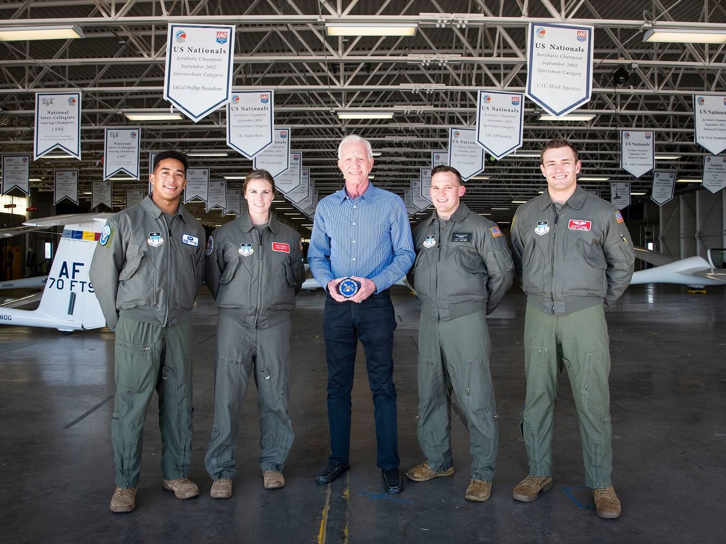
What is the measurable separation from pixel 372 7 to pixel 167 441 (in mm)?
10489

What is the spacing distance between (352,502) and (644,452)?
2.02 m

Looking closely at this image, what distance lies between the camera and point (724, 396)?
5093 millimetres

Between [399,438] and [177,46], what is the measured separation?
6.02m

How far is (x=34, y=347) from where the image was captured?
7856 millimetres

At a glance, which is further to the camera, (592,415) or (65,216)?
(65,216)

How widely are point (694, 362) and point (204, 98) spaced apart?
22.8ft

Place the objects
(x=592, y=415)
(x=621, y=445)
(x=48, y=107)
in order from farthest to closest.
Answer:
(x=48, y=107), (x=621, y=445), (x=592, y=415)

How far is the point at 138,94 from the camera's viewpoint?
55.6 feet

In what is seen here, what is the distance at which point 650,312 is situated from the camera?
12.7 meters

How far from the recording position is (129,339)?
2.73 metres

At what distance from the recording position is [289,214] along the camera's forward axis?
177 ft

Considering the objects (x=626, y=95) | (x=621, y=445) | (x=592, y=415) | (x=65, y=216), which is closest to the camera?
(x=592, y=415)

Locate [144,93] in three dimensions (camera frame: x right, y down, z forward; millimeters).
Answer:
(-6784, -5546, 16897)

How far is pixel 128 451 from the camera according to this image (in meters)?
2.74

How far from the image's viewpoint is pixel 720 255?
63.9 feet

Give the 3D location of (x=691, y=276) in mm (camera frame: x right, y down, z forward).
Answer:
(10398, 135, 17833)

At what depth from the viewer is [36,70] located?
15.1 metres

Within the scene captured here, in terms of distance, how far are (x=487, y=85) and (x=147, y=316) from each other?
1521cm

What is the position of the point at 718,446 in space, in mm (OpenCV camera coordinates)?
(2349, 1157, 3733)

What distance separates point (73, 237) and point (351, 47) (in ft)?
21.0

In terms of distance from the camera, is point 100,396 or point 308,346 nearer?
point 100,396

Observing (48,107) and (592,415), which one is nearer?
(592,415)
